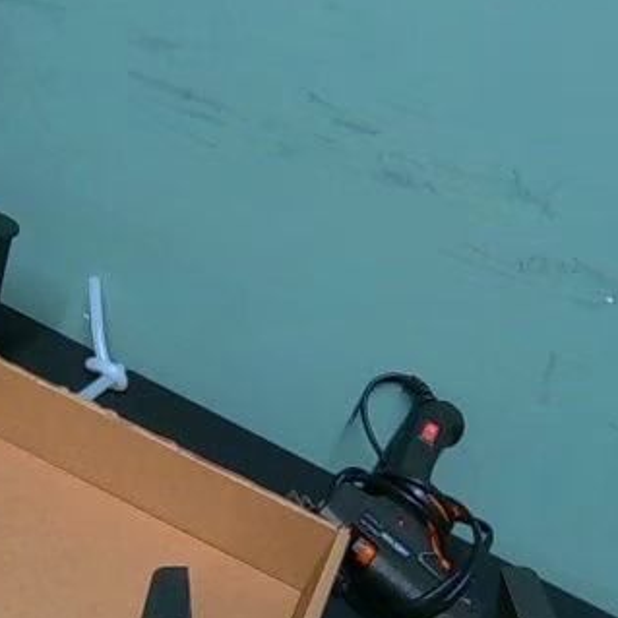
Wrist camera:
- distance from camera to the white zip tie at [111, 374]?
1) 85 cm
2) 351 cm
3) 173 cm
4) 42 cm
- 4
